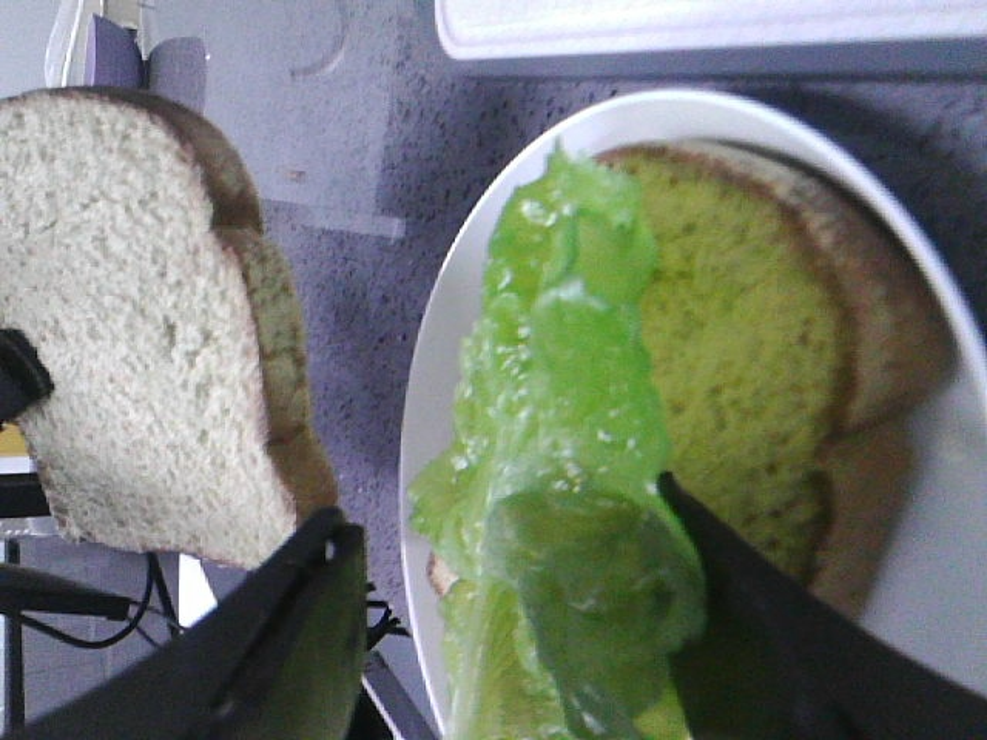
Question: Which way is the bread at <145, 285> from the gripper, left or right?
Answer: Left

Question: How far are the gripper fingertips from the plate at <927, 608>?
Answer: Roughly 7.1 cm

Question: What distance along the pointing axis separates the jaws from the bread at <145, 285>?
Answer: Roughly 9.9 cm

